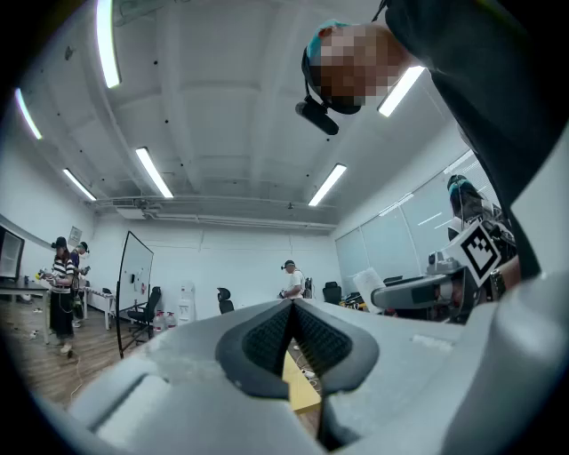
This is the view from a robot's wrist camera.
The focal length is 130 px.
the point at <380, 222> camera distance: 2275 millimetres
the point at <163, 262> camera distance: 2437 millimetres
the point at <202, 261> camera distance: 2762 millimetres
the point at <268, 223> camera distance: 3068 millimetres
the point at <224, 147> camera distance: 2166 millimetres
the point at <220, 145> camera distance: 2115 millimetres
